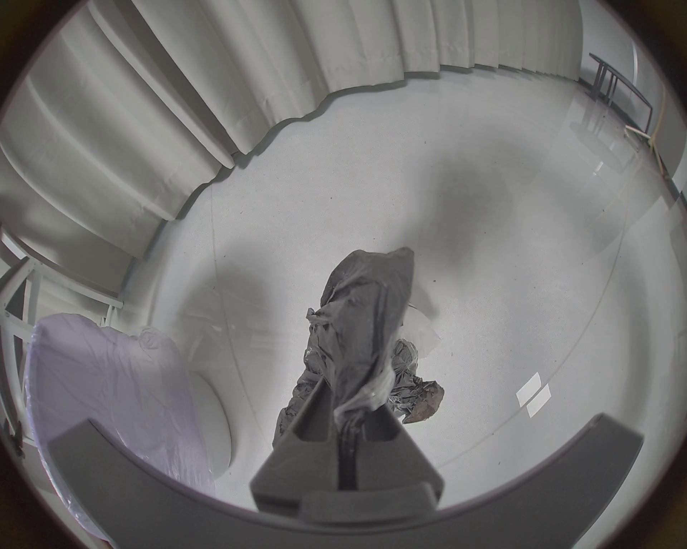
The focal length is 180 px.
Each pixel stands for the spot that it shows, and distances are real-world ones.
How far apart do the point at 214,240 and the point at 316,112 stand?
1.452ft

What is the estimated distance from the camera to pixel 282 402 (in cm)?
18.9

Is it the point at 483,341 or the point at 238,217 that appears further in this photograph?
the point at 238,217

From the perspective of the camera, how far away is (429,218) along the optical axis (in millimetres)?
213

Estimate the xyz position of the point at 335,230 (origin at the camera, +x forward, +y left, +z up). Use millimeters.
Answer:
(244, 9, 60)

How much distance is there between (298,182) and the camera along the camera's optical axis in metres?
0.30

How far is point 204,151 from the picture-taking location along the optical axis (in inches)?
12.87

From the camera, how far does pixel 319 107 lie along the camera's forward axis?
0.43m

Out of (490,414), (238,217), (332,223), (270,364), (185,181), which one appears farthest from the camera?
(185,181)

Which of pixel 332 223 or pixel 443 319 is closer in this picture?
pixel 443 319

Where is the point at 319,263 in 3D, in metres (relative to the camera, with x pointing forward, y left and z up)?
(0.234, 0.029, 0.015)

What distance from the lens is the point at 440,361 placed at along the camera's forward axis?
0.16 m

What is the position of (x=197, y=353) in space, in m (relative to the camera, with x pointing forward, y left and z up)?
(0.243, 0.240, -0.130)

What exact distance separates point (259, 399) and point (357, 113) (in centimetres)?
58.3

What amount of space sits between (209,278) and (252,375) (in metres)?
0.19

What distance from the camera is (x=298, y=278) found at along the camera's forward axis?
235mm

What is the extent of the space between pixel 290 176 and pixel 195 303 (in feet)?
0.97

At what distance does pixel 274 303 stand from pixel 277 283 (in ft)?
0.09

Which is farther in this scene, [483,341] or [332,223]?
[332,223]

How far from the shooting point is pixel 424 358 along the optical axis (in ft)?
0.53

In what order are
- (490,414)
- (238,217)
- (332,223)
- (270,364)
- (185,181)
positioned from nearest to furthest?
(490,414)
(270,364)
(332,223)
(238,217)
(185,181)

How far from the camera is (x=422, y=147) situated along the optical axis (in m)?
0.26

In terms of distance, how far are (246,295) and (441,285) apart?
0.26 meters
